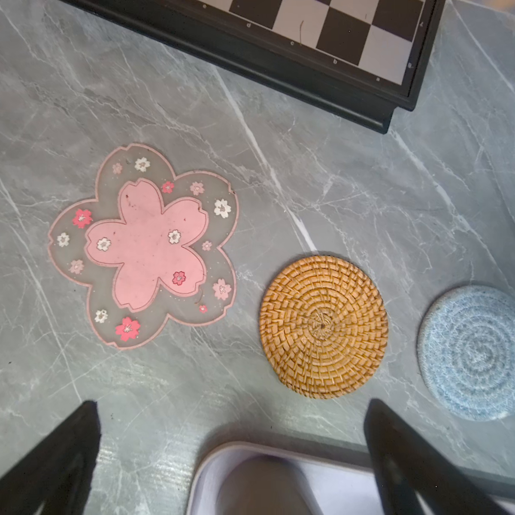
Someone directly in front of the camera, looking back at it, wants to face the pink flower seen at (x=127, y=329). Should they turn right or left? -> right
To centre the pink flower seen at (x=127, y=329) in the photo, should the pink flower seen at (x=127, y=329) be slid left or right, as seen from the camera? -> right
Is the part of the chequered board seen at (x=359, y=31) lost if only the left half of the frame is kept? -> yes
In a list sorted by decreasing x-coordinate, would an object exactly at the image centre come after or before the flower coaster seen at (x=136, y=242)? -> before
